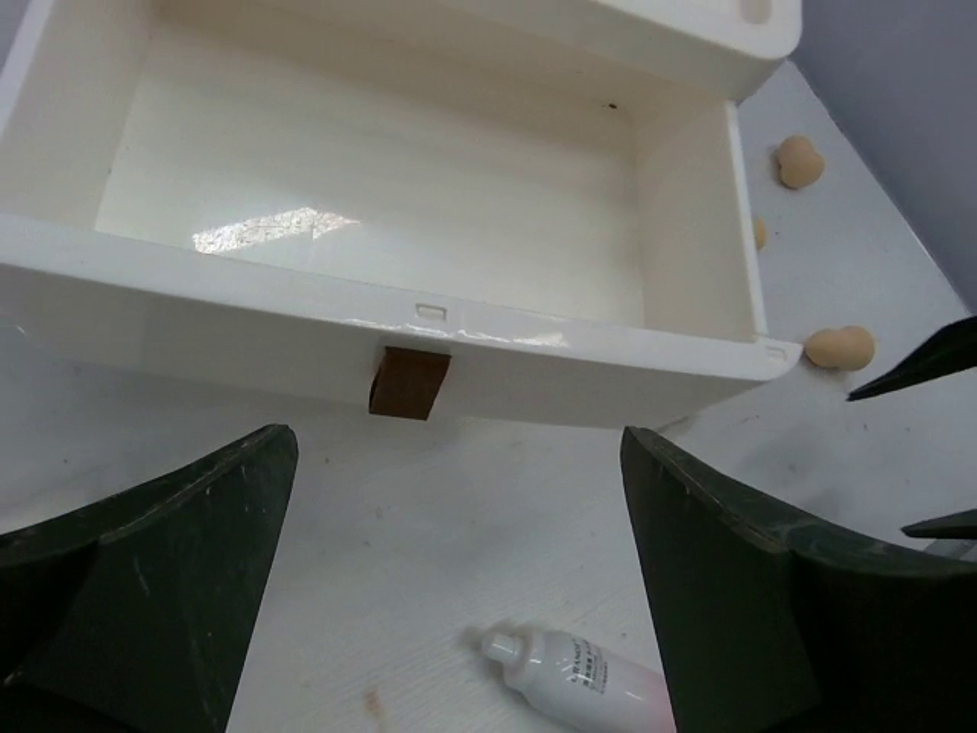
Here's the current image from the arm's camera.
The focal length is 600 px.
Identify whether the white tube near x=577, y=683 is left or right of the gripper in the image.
right
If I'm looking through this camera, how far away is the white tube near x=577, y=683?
approximately 32.1 cm
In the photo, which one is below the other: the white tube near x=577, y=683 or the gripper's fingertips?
the white tube near x=577, y=683
